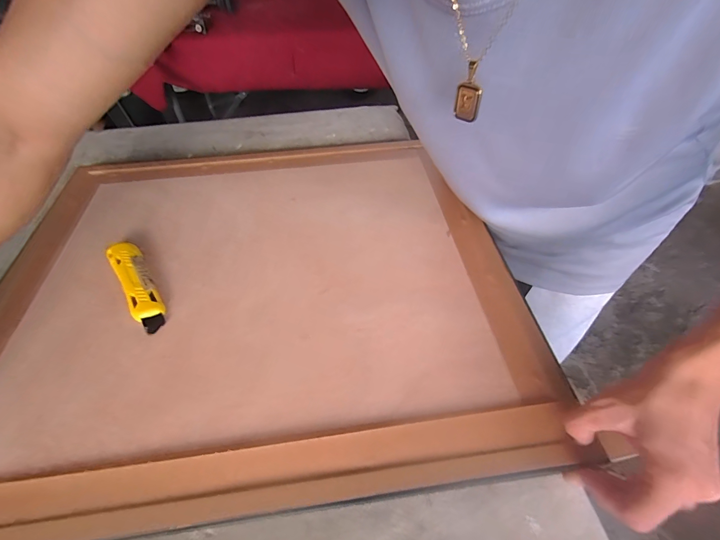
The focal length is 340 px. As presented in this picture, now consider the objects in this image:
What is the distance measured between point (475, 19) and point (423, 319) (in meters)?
0.274

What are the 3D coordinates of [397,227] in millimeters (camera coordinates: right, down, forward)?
(50, -57, 451)

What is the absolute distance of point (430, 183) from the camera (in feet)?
1.698

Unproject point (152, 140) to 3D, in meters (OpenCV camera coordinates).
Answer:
(-0.389, -0.242, 0.629)

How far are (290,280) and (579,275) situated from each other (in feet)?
1.310

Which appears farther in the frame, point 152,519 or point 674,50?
point 152,519

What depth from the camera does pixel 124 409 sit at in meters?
0.309

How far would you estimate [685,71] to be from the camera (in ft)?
0.515

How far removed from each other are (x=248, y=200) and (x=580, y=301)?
0.525 metres

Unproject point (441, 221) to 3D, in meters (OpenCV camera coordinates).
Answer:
(0.114, -0.067, 0.466)

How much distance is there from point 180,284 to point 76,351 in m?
0.117

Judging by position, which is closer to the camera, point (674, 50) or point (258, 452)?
point (674, 50)

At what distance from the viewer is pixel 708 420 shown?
0.749 feet

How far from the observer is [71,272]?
16.41 inches

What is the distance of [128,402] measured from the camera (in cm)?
31.3

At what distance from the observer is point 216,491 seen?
0.274 meters

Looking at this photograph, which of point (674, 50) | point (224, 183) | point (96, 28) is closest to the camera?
point (674, 50)

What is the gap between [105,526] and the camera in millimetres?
258

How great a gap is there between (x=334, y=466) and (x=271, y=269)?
0.224 m

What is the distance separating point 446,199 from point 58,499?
1.715ft

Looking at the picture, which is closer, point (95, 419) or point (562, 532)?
point (562, 532)

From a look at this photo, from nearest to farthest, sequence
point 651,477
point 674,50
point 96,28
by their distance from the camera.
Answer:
point 674,50 < point 96,28 < point 651,477

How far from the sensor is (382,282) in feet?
1.311
